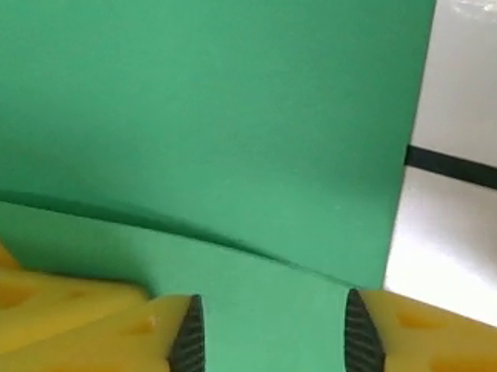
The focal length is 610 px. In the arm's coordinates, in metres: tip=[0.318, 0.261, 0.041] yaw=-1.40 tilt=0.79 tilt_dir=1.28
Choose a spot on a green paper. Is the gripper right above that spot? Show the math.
Green paper: pixel (274, 366)
Spot straight below the gripper: (382, 262)
Offset right in the picture ≈ -0.028 m
Offset up in the picture ≈ -0.032 m
Picture right, in the arm's axes = (cos(yaw), sin(yaw)) = (cos(-1.40), sin(-1.40)) = (0.170, -0.985)
Picture up, in the arm's axes = (-sin(yaw), cos(yaw)) = (0.985, 0.170)
Move = offset right × picture right + offset up × picture up = -0.028 × (0.170, -0.985) + (-0.032) × (0.985, 0.170) = (-0.036, 0.022) m
New position = tip + move = (0.318, 0.261) + (-0.036, 0.022) = (0.282, 0.283) m
Distance to move = √((-0.036)² + 0.022²) = 0.042 m
Lined up (within 0.02 m)? 0.042 ≥ 0.02, so no
